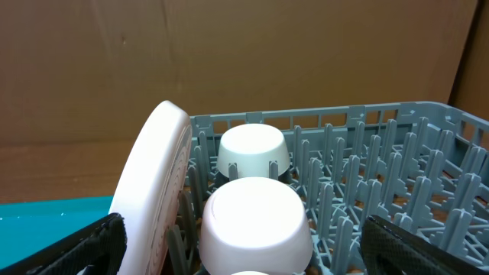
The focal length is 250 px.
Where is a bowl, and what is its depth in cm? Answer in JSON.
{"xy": [255, 234], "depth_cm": 21.0}
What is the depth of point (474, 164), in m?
0.361
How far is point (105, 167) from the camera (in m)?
0.515
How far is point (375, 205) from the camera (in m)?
0.274
